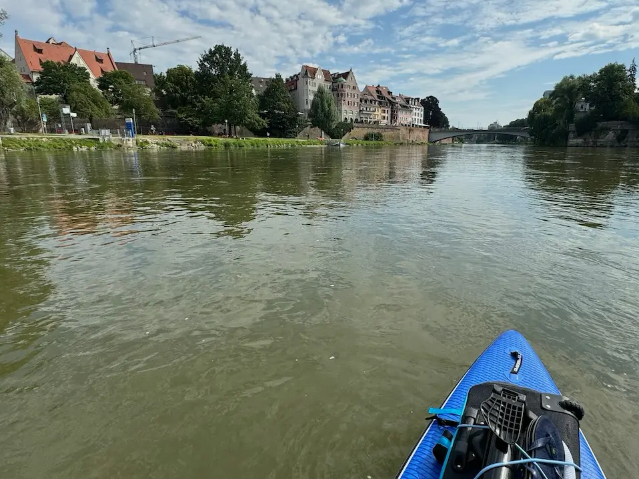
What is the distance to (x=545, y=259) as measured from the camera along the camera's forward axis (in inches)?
322

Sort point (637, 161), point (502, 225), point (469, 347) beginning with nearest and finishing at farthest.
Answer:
point (469, 347) → point (502, 225) → point (637, 161)

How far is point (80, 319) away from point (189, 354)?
202cm

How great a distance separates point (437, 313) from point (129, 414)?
411 cm

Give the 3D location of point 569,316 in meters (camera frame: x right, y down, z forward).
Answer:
(3.77, 1.15, 5.61)

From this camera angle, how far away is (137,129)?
76.5 meters

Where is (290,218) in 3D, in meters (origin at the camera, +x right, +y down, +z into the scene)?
(-0.85, -0.67, 12.56)

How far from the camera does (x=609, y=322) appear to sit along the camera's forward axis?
5412 mm

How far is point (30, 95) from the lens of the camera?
61.7 metres

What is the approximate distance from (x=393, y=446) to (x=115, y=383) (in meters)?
3.01

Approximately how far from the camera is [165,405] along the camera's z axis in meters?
4.08

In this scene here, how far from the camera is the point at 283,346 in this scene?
5.07 m

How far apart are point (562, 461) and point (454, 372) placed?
227 cm

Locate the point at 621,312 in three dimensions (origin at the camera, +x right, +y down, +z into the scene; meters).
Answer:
(4.66, 1.12, 5.69)

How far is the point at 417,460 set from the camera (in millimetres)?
2662

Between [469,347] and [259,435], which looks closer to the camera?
[259,435]

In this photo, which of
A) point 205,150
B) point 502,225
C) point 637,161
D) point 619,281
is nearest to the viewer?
point 619,281

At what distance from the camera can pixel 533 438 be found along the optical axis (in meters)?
2.33

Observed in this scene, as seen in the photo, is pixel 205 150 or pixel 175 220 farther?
pixel 205 150

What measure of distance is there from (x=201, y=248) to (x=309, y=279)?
10.2 feet

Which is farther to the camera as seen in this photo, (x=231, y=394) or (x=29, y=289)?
(x=29, y=289)

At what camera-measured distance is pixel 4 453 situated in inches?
140

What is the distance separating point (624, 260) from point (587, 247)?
1.03m
